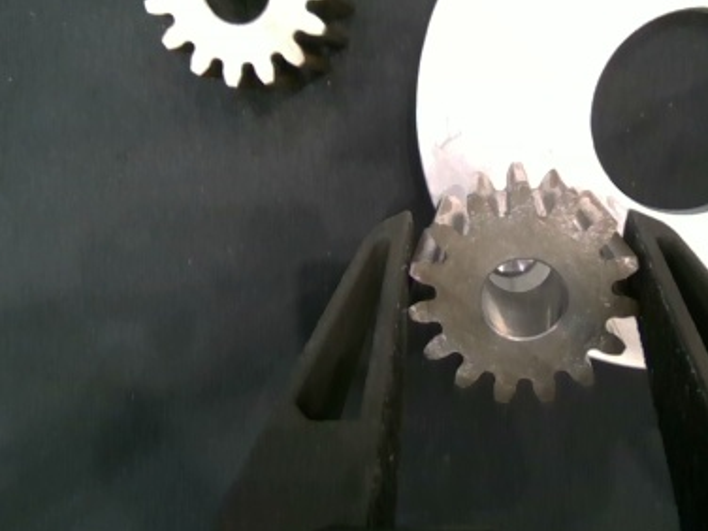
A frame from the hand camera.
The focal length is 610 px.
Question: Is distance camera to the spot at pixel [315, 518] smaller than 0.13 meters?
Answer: yes

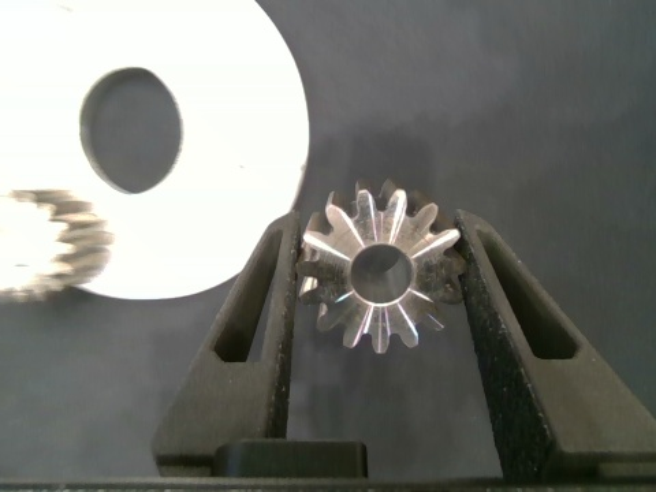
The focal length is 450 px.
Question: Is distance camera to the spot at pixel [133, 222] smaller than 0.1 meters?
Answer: no

